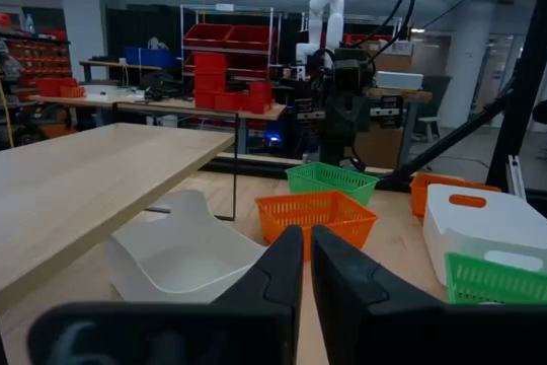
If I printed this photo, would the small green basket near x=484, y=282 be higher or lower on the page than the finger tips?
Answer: lower
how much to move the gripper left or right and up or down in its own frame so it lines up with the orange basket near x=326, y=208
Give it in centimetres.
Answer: 6.5cm to the right, 16.7cm down
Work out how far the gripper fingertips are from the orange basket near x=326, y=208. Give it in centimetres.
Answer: 44.5cm
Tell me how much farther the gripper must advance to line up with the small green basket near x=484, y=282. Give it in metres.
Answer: 0.216m
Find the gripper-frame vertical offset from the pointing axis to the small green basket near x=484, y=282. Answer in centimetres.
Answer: 17.5cm down
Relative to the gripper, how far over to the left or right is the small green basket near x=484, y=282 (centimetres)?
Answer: 22.2cm to the right
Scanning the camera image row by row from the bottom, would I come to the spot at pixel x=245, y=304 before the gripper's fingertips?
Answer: yes
